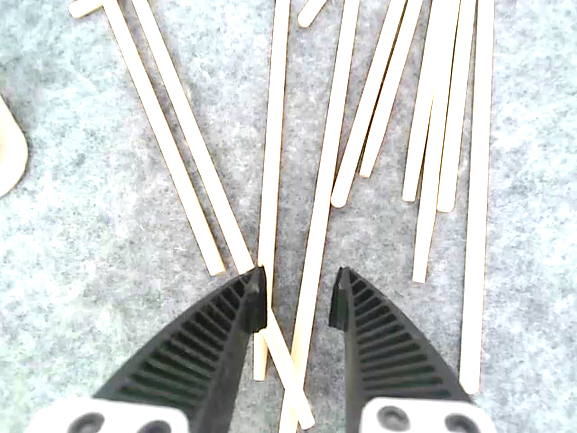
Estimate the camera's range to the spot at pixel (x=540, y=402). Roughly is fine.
About 135mm.
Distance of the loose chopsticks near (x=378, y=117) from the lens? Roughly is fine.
About 155mm.
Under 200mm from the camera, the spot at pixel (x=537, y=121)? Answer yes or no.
Yes.
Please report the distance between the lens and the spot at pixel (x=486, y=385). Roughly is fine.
About 137mm.
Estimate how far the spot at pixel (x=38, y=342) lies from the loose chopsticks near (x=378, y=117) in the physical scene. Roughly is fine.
About 150mm.
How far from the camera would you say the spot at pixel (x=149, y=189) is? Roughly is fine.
About 158mm.
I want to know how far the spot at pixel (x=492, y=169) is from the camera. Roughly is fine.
About 153mm.
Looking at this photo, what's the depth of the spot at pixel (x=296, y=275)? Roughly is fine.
About 148mm.
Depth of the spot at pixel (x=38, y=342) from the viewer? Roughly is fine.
About 148mm.
